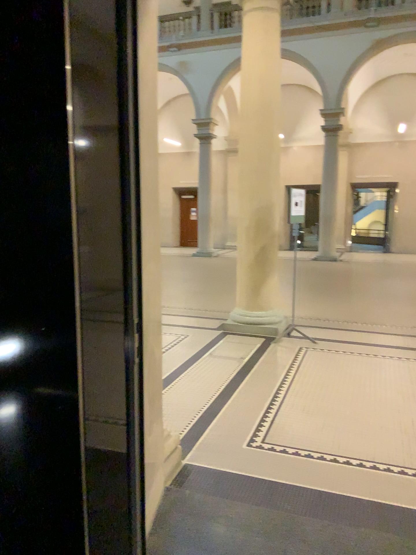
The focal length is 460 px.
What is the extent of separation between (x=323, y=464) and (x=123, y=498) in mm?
1381

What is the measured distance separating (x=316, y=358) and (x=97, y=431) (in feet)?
8.54

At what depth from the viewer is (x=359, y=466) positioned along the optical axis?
2777 millimetres

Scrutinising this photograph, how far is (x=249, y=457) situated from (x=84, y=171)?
7.01ft

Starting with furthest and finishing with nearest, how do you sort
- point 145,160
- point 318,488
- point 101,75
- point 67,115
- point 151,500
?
point 318,488 → point 151,500 → point 145,160 → point 101,75 → point 67,115

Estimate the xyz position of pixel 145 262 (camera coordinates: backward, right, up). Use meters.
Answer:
(-2.22, -0.30, 0.04)

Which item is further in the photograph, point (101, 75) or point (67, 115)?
point (101, 75)

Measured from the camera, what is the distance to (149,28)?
6.82ft

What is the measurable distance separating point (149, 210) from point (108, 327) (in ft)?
2.37

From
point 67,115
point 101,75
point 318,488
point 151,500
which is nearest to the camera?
point 67,115

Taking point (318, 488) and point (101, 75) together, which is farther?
point (318, 488)

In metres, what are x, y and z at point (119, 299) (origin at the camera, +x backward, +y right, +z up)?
(-1.75, -0.33, -0.11)

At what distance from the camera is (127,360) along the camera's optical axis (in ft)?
6.03

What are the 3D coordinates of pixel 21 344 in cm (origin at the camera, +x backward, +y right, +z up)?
(-156, -63, -25)

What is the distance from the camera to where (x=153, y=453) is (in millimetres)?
2332

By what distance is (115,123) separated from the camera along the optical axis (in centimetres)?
170

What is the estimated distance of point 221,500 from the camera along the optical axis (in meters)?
2.46

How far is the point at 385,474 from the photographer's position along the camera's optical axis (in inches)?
106

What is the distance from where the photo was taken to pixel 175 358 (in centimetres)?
486

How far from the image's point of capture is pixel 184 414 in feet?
11.5

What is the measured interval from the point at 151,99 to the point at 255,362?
315 cm

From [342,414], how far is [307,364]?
3.74 feet
